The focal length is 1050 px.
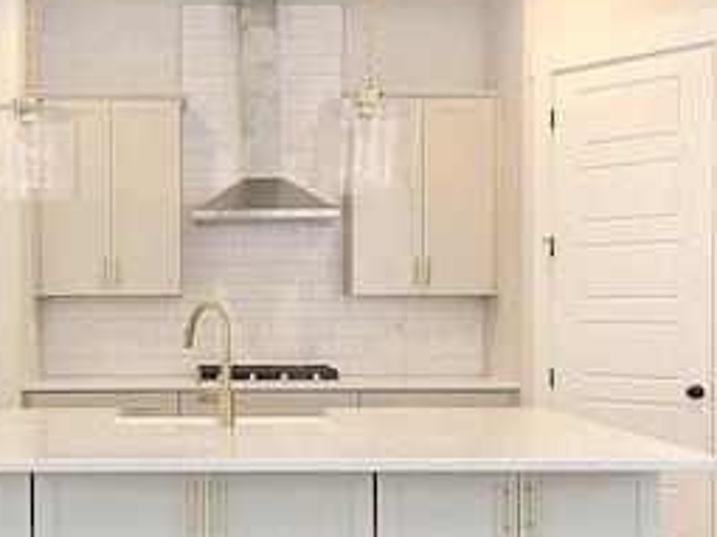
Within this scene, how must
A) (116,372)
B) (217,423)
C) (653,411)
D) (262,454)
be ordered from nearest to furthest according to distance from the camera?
1. (262,454)
2. (217,423)
3. (653,411)
4. (116,372)

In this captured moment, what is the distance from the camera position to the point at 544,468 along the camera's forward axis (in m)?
2.57

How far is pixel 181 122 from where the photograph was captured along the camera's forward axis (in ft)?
18.6

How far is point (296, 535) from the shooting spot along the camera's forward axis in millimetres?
2785

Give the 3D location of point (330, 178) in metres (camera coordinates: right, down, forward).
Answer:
(-0.09, -0.26, 3.05)

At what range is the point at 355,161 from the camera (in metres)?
2.99

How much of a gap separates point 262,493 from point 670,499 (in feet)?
8.47

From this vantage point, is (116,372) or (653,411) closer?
(653,411)

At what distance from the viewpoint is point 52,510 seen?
106 inches

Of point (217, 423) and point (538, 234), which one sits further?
point (538, 234)

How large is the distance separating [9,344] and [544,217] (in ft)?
8.68

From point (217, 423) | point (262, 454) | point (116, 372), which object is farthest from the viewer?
point (116, 372)

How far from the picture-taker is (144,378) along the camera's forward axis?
18.4 feet

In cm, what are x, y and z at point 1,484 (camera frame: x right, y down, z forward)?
(-95, 58, 267)

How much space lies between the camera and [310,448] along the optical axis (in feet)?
8.92

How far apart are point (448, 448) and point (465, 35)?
3.74 metres

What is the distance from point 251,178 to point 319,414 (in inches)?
85.1

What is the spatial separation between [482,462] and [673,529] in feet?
8.33

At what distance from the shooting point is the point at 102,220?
537 centimetres

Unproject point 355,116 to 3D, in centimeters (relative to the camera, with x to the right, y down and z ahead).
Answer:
(-2, -42, 298)

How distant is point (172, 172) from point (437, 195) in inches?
55.0

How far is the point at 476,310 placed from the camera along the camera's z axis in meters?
6.02
